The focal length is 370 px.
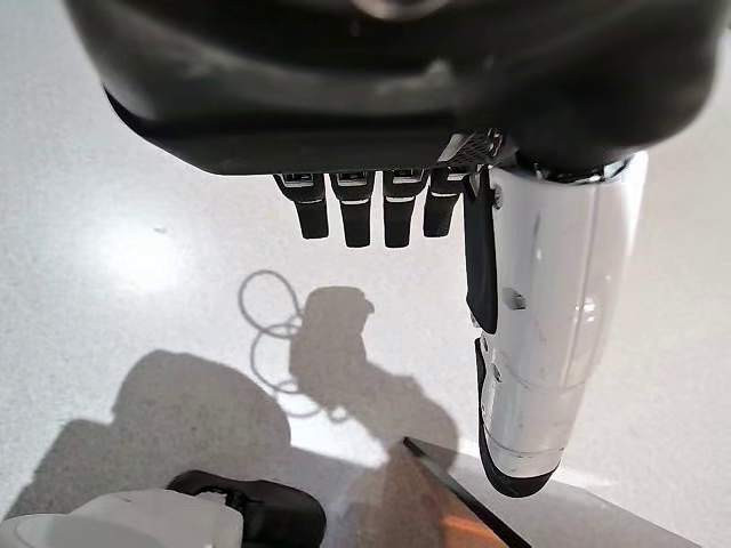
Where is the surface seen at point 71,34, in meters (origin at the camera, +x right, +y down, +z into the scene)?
(-0.473, -0.365, 0.571)

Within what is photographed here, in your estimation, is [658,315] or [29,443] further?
[658,315]

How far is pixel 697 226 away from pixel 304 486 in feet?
2.764

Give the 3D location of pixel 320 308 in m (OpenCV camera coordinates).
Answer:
(-0.077, 0.056, 0.516)

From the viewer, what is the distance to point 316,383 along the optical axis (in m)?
0.481

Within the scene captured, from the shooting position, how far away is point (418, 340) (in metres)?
0.534

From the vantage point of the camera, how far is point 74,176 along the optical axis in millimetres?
498

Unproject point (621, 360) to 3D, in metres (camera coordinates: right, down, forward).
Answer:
(0.392, 0.145, 0.588)

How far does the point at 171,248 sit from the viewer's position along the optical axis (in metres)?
0.496

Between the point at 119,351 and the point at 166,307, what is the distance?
0.227 feet

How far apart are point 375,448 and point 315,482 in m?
0.081

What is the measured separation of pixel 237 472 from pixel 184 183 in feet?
1.277

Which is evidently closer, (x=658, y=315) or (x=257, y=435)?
(x=257, y=435)

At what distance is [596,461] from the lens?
0.527 meters

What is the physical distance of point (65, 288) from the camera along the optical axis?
1.479 ft

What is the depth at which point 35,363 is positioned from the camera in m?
0.419

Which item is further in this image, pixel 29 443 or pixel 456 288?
pixel 456 288

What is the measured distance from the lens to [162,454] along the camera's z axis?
416 millimetres

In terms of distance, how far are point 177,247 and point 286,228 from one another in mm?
145

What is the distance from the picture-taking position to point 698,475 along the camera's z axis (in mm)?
557

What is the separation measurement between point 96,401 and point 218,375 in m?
0.130
